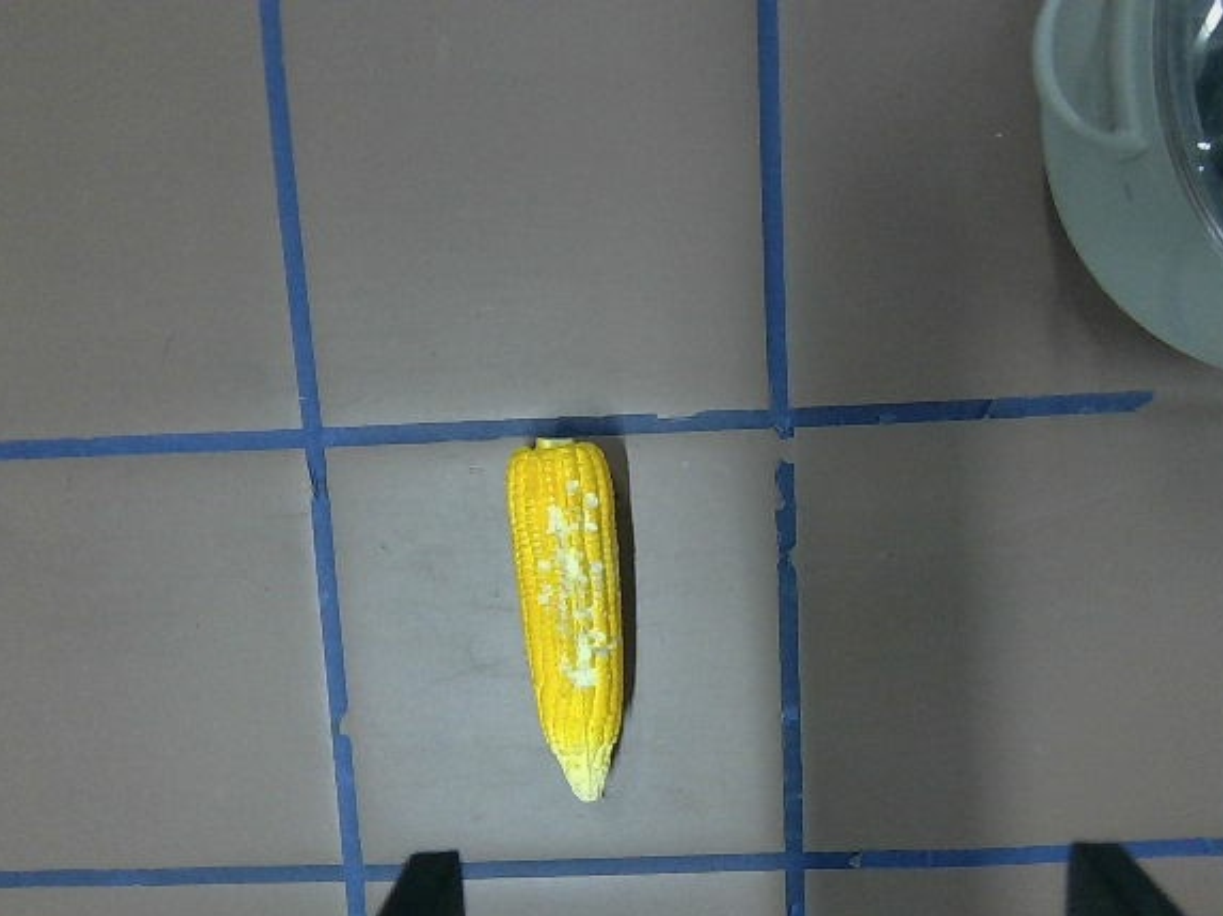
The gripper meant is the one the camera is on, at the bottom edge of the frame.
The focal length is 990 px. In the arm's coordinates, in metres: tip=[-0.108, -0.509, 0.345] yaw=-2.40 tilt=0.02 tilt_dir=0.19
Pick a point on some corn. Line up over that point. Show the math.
Corn: pixel (562, 517)
Spot straight below the gripper: (722, 559)
Offset right in the image ≈ -0.075 m
Offset up in the image ≈ 0.028 m
Image right, in the arm's axes = (cos(yaw), sin(yaw)) = (cos(-2.40), sin(-2.40)) = (-0.737, -0.675)
Image up, in the arm's axes = (-sin(yaw), cos(yaw)) = (0.675, -0.737)
Move = offset right × image right + offset up × image up = -0.075 × (-0.737, -0.675) + 0.028 × (0.675, -0.737) = (0.074, 0.030) m
Target = tip + move = (-0.108, -0.509) + (0.074, 0.030) = (-0.034, -0.479) m
Distance to move = √(0.074² + 0.030²) = 0.080 m
Lined up before the move (within 0.02 m)? 0.080 ≥ 0.02, so no
